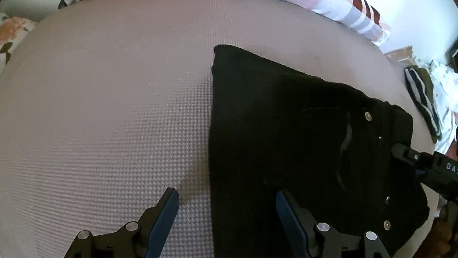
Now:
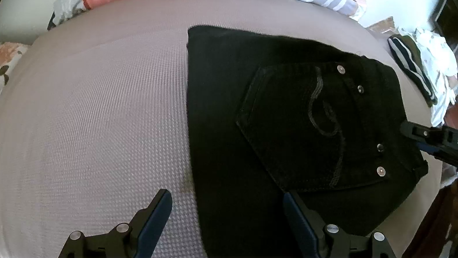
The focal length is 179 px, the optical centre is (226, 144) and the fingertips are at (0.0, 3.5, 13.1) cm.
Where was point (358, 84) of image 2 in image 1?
[379, 133]
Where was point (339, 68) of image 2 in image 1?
[367, 115]
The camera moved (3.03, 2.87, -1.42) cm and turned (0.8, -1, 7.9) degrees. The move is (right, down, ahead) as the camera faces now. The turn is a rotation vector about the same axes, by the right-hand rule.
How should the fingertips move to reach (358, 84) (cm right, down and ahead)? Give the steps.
Match in image 1: (379, 133)
Lens distortion: too large to triangulate
Depth ≈ 14.0 cm
Right of the camera ≈ 13.6 cm
Down from the camera ≈ -6.2 cm
From the fingertips = (right, down, depth) − fingertips = (13.6, -6.2, 14.0) − (0.0, 3.5, 13.1) = (13.6, -9.7, 0.9) cm
If I closed now, would that point be between the fingertips? no
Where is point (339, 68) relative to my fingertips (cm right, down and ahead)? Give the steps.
Match in image 1: (367, 115)
Lens distortion: too large to triangulate
Depth ≈ 14.5 cm
Right of the camera ≈ 11.6 cm
Down from the camera ≈ -7.7 cm
From the fingertips = (right, down, depth) − fingertips = (11.6, -7.7, 14.5) − (0.0, 3.5, 13.1) = (11.6, -11.2, 1.4) cm
If I closed now, would that point be between the fingertips? no
